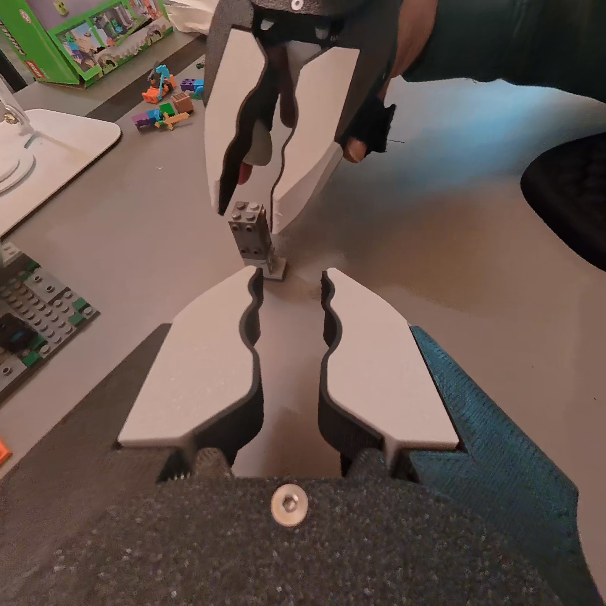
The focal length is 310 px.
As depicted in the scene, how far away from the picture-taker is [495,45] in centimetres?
19.2

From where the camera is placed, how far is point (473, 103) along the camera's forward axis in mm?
299

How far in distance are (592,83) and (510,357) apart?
0.652 ft

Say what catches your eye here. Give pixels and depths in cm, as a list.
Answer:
- tower (247, 240): 17.8 cm

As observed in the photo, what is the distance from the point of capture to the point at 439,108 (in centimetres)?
29.9

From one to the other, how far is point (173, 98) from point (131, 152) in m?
0.077

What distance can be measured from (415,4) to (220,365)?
8.98 inches

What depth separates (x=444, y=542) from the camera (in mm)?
47

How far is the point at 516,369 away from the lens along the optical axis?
170 millimetres

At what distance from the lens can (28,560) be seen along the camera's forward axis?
4.6 centimetres

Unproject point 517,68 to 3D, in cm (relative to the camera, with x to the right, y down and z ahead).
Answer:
(14.3, -15.8, 20.5)

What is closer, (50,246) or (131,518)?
(131,518)

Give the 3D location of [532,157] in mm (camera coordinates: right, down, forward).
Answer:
(188, -121, 254)

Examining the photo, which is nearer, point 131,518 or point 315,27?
point 131,518

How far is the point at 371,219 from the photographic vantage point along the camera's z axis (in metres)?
0.232

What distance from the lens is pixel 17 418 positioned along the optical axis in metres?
0.173

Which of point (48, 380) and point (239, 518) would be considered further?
point (48, 380)

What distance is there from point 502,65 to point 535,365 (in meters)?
0.195
